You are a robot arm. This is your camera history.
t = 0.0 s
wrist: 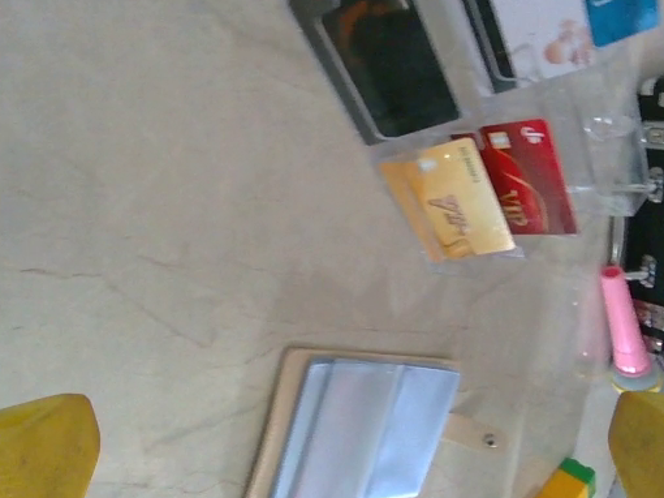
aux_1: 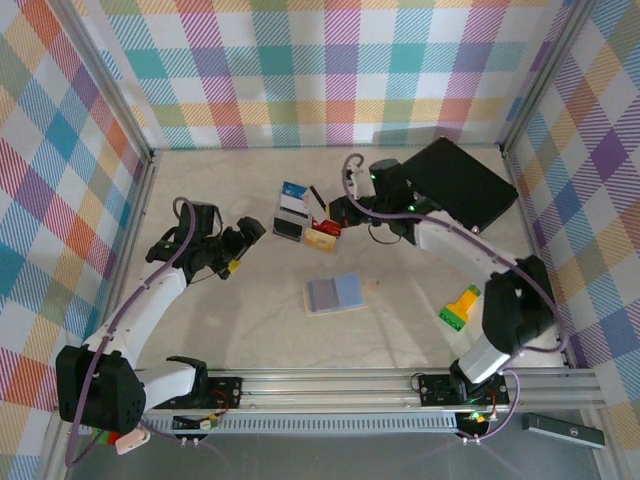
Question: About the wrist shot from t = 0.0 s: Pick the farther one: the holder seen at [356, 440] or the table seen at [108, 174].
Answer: holder

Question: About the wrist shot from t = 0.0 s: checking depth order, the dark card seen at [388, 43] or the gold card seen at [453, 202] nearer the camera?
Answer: dark card

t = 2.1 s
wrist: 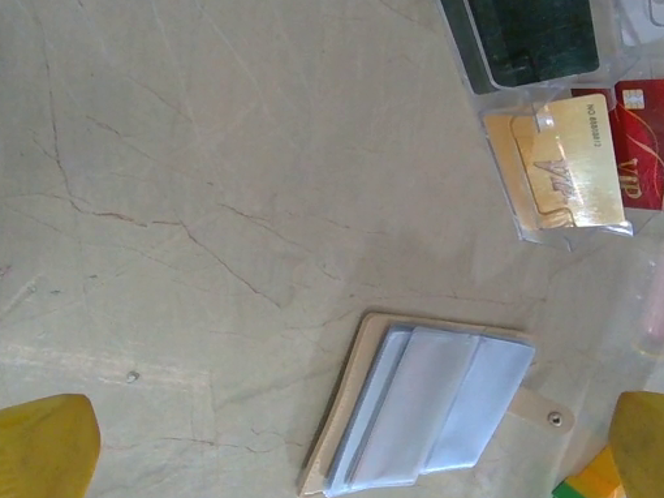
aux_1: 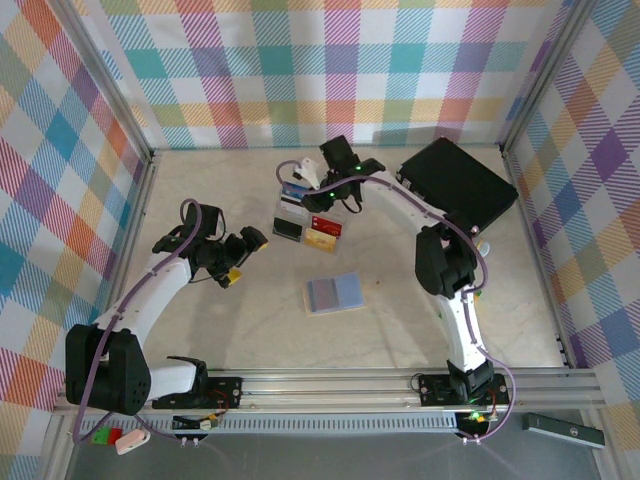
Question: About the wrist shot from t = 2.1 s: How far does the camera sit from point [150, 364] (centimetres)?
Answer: 19.6

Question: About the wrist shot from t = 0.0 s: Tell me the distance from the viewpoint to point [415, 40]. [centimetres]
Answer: 22.4

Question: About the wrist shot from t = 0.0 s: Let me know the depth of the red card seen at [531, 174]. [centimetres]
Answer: 27.9

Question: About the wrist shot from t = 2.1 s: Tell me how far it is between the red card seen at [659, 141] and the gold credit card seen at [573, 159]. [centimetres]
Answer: 4.0

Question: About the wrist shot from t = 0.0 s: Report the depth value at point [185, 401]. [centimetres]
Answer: 24.4

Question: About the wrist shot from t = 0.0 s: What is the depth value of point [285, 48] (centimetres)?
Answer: 23.7

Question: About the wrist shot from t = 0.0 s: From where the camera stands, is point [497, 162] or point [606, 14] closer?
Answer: point [606, 14]

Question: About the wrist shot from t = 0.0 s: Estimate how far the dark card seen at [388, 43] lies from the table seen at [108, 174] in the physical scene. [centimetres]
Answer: 13.3

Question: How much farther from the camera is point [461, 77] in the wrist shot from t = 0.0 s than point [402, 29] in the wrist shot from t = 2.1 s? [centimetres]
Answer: 3.7

